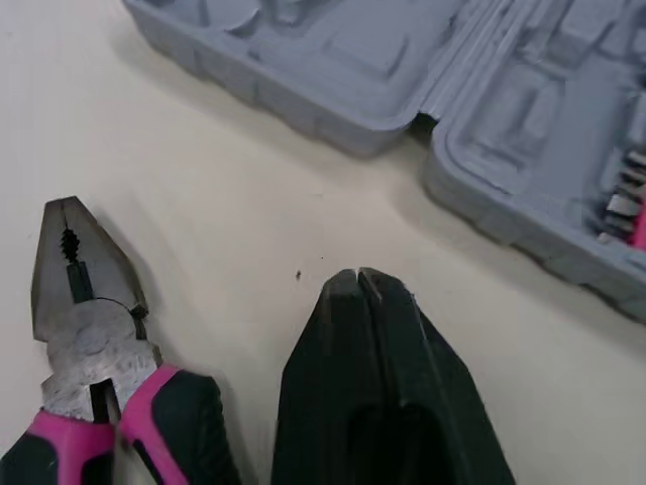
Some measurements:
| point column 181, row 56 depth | 14.5 centimetres |
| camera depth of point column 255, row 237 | 12.6 centimetres |
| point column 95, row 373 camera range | 9.0 centimetres |
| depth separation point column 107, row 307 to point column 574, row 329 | 2.6 centimetres |
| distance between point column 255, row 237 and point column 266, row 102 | 5.1 centimetres |
